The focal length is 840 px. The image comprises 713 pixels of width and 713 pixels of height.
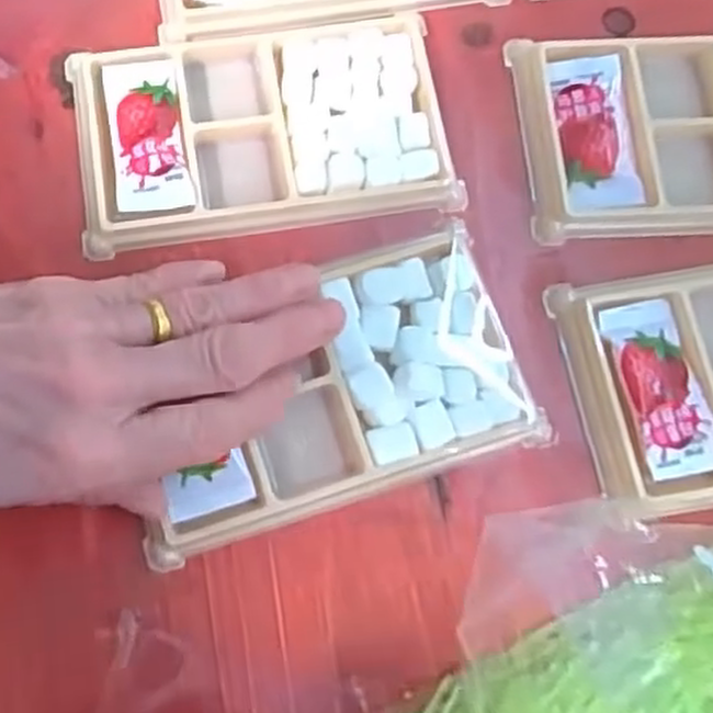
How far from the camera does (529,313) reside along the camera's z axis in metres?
0.318

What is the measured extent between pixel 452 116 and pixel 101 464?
0.183 m

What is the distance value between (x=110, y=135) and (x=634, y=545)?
0.221 metres

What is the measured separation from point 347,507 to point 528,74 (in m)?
0.172

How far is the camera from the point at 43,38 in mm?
289

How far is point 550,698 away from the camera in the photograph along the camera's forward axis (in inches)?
11.32

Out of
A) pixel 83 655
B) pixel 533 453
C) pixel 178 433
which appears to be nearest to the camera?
pixel 178 433

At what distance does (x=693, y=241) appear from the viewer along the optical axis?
12.89 inches

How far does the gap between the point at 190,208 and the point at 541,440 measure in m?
0.139

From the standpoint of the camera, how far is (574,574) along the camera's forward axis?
0.305 meters

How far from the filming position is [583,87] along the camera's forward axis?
0.315m

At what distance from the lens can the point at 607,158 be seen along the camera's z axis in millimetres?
312

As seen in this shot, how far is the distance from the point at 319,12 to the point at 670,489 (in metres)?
0.202

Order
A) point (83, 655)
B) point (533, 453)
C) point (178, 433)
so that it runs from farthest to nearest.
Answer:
1. point (533, 453)
2. point (83, 655)
3. point (178, 433)

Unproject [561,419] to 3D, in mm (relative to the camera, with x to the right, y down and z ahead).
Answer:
(67, 18, 313)

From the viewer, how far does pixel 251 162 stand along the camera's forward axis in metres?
0.301

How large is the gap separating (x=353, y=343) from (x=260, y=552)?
2.91 inches

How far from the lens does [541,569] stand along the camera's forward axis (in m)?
0.305

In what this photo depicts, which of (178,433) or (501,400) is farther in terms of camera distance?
(501,400)

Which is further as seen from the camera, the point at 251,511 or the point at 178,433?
the point at 251,511

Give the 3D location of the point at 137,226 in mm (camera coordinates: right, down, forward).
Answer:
(-76, -45, 281)

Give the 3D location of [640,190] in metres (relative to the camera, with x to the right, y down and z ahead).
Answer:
(0.098, -0.061, 0.313)
